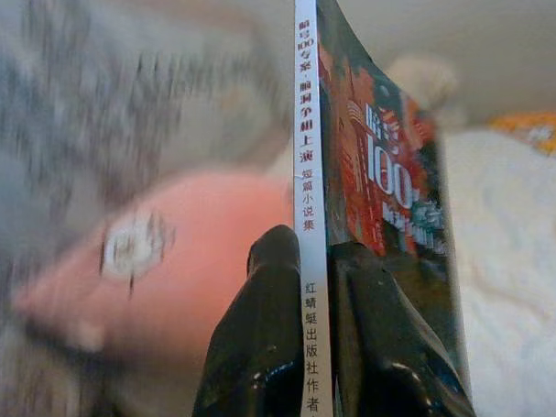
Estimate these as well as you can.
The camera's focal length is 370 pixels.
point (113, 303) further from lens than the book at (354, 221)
Yes

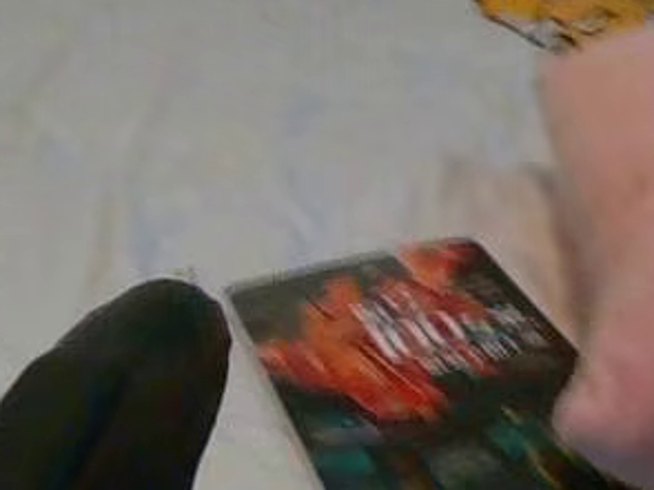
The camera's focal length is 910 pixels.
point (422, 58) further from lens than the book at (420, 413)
Yes

